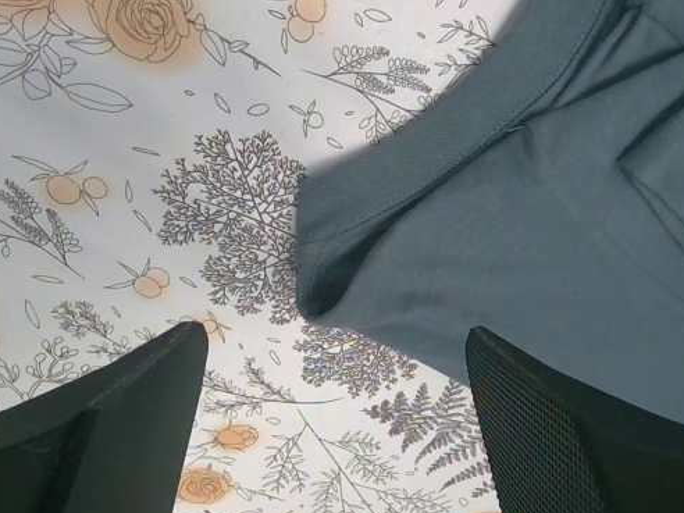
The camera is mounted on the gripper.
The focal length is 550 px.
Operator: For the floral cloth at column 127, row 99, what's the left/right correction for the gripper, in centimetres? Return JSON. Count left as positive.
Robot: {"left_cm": 6.8}
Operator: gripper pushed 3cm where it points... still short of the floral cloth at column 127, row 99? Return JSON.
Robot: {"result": true}
